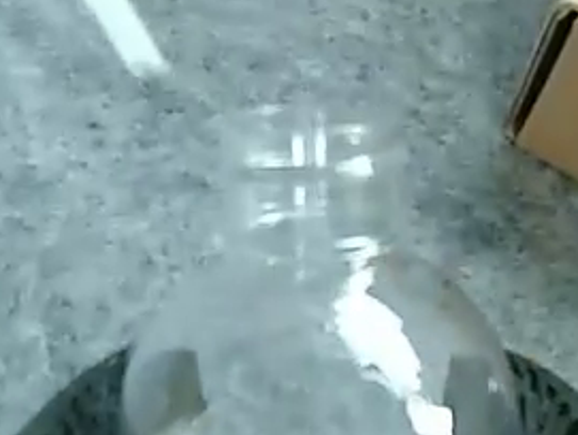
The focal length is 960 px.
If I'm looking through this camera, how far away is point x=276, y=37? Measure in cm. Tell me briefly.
The camera depth at point x=276, y=37 is 20.0cm.
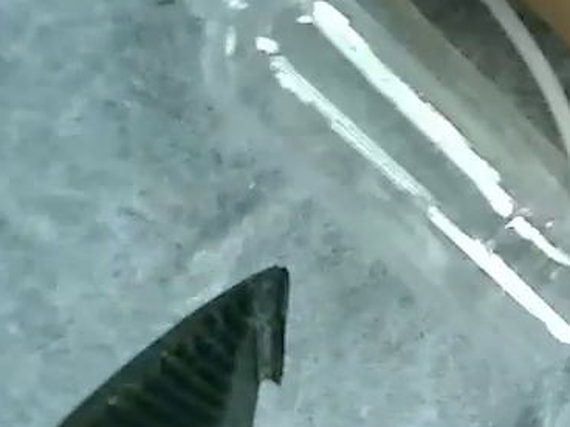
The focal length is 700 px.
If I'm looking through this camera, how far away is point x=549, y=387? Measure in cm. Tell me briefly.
The camera depth at point x=549, y=387 is 17.5cm.
